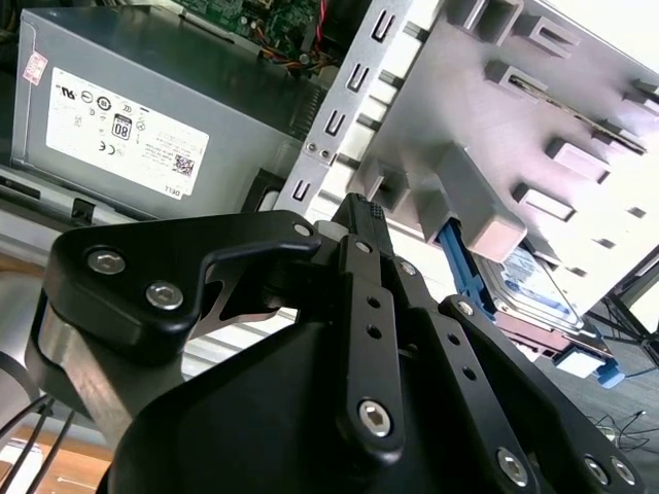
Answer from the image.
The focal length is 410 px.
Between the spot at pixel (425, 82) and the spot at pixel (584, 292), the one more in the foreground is the spot at pixel (425, 82).
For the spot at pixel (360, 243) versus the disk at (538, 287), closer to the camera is the spot at pixel (360, 243).
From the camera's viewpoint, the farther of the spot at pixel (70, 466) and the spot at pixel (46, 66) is the spot at pixel (70, 466).
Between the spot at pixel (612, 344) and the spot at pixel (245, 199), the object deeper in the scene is the spot at pixel (612, 344).
